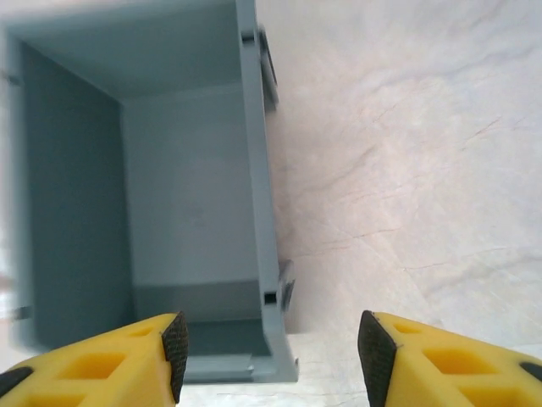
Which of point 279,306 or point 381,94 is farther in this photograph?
point 381,94

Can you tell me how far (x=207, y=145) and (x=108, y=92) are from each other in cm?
9.3

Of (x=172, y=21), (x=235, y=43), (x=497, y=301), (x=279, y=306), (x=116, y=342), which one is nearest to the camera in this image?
(x=116, y=342)

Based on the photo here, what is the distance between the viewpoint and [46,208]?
206 mm

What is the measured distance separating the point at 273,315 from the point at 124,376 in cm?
11.5

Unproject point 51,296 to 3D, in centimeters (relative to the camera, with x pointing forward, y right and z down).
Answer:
(20.2, -13.2, 5.6)

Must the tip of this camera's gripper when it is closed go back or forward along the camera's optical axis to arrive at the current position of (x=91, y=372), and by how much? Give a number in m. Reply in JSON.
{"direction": "back", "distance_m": 0.022}

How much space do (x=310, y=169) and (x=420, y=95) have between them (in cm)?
11.0

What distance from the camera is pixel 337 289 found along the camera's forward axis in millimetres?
278

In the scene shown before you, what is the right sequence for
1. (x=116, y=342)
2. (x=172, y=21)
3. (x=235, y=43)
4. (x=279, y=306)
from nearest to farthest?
(x=116, y=342) → (x=279, y=306) → (x=172, y=21) → (x=235, y=43)

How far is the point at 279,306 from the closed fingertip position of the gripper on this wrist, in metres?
0.08

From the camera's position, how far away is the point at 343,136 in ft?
0.93

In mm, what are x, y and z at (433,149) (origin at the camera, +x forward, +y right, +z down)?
(273, 137, -45)

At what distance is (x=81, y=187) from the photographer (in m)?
0.24

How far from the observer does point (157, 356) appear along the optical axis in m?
0.07

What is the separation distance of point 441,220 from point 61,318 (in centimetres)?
28.6

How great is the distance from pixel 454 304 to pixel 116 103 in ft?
1.10

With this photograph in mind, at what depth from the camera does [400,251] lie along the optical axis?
0.27 metres

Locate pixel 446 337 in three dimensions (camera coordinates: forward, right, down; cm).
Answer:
(7.3, 4.0, 2.9)

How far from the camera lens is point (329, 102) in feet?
0.93

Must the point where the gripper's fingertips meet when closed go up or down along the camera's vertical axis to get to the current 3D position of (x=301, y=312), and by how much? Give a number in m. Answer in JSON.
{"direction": "down", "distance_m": 0.056}

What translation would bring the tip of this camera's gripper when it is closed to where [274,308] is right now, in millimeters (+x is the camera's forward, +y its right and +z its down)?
(76, 2, 17)

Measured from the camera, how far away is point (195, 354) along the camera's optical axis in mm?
236

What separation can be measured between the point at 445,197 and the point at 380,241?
0.06 meters

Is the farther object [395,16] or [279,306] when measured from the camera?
[395,16]

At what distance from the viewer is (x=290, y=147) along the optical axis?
287mm

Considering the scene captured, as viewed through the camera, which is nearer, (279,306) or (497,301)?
(279,306)
